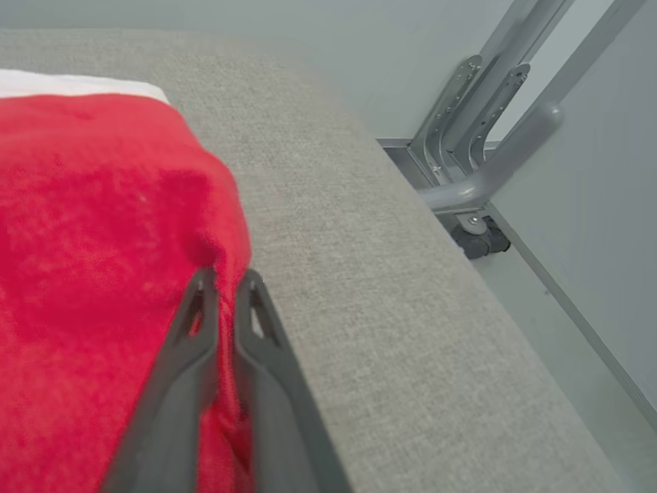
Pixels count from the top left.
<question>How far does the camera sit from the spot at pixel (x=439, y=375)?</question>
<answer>around 6.7 inches</answer>
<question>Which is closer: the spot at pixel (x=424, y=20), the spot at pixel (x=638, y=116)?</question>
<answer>the spot at pixel (x=638, y=116)</answer>
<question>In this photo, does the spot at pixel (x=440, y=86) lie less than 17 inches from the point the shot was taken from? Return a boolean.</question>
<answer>false</answer>
